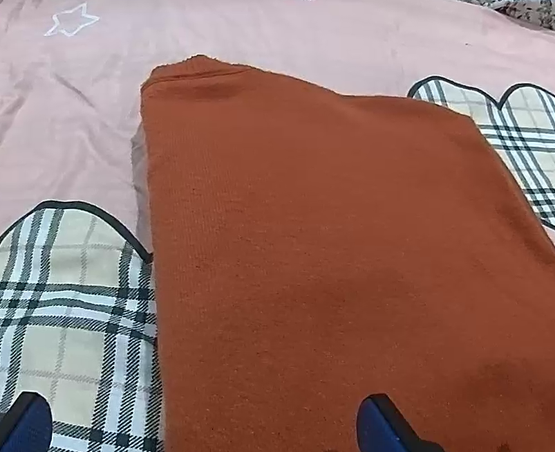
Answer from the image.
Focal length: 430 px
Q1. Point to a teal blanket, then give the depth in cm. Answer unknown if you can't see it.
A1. unknown

Q2. Give me the depth of pixel [106, 330]. Measure in cm. Round it.
A2. About 19 cm.

